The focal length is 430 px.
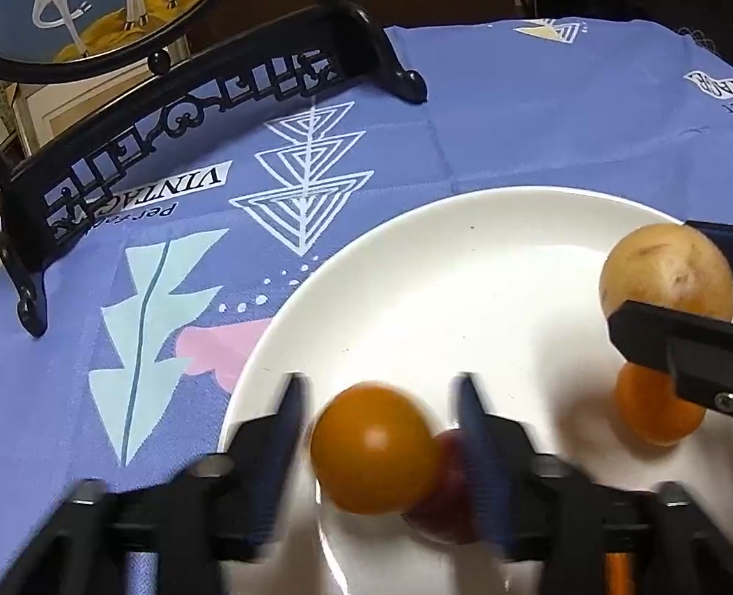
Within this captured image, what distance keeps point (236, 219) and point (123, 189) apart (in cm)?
13.4

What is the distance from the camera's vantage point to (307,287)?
0.597 feet

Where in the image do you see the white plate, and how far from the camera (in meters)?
(456, 303), 0.196 meters

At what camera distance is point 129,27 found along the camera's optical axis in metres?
0.237

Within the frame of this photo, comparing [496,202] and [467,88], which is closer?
[496,202]

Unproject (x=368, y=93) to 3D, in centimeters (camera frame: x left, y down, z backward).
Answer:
(-0.1, -19.2, -37.2)

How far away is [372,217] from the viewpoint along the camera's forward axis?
25.9 cm

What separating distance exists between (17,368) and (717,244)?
40.0cm

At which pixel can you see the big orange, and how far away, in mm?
[372,449], 94 mm

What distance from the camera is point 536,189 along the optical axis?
0.197 metres

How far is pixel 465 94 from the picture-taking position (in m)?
0.341

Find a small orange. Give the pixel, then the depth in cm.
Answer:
(658,414), 12.2 cm

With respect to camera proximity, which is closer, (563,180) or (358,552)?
(358,552)

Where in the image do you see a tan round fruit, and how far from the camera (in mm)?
(668, 275), 87 mm

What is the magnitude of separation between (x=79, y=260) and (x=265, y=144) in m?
0.188

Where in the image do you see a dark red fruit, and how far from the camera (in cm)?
(449,508), 11.5 cm

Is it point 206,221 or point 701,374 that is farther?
point 206,221

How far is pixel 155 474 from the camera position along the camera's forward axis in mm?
178

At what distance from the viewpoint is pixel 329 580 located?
13.0 centimetres

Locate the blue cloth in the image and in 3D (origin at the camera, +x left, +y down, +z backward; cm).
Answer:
[560, 115], at (-15.6, -14.6, -29.7)

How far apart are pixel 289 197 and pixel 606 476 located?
0.251 metres

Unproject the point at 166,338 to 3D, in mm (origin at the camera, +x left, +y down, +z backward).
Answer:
(115, 25, -227)

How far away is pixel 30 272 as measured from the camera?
0.869 ft
